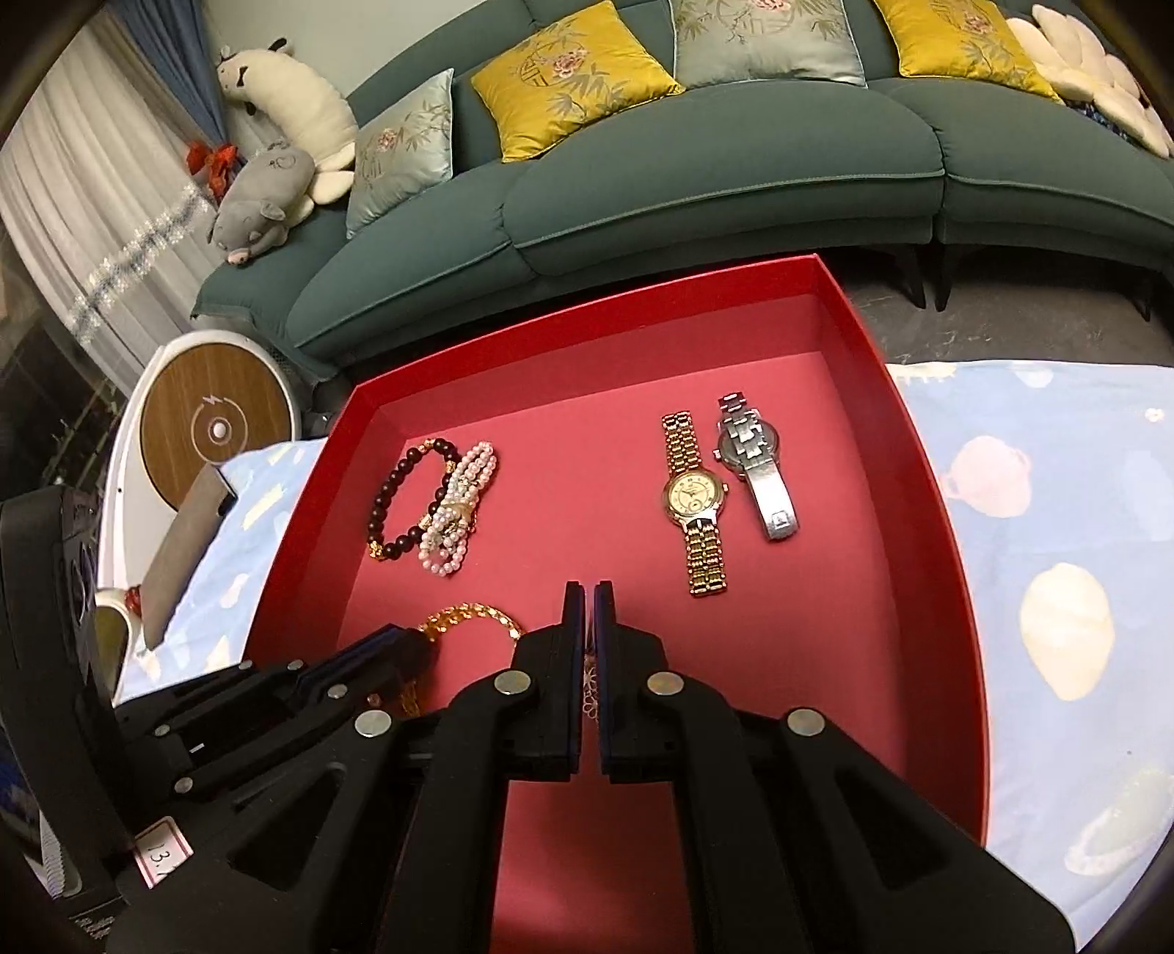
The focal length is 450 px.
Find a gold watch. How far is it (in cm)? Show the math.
Location: (695, 494)
Edge pixels: (664, 504), (723, 503)
Size in the image = √((723 - 664)² + (504 - 503)²) = 59 px
Physical size ≈ 2.1 cm
Distance = focal length · physical size / size in the image = 450 · 2.1 / 59 = 16.0 cm
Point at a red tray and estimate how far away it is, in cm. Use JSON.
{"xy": [850, 617], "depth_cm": 11.5}
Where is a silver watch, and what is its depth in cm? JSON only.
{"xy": [748, 442], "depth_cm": 14.9}
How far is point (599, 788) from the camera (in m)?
0.114
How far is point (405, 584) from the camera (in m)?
0.194
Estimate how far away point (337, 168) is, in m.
1.011
